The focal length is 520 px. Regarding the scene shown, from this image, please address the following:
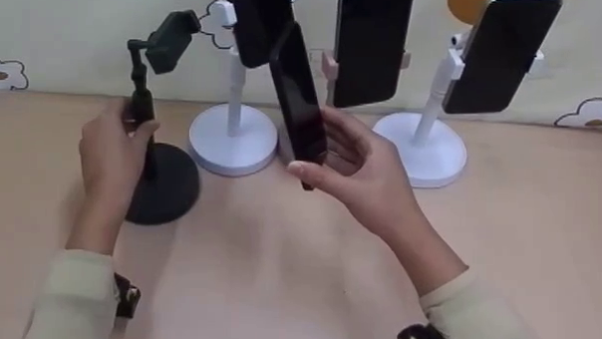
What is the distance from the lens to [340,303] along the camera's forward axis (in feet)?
2.028

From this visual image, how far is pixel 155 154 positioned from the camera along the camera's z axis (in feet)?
2.292

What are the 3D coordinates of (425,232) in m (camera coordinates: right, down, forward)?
(0.099, 0.051, 0.472)

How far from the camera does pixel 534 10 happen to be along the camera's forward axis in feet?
1.759

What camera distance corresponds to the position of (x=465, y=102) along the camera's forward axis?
60.8cm

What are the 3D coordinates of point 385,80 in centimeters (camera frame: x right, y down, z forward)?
(8.9, -9.6, 58.9)

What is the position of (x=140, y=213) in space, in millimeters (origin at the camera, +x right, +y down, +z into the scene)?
(-205, 59, 650)

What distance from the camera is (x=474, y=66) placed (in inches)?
22.42

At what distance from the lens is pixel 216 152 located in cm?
71.0

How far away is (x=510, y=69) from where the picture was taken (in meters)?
0.582

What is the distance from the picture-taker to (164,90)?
780mm

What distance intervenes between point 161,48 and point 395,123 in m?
0.421

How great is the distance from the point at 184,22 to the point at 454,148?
17.12 inches

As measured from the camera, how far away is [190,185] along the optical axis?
0.687 m
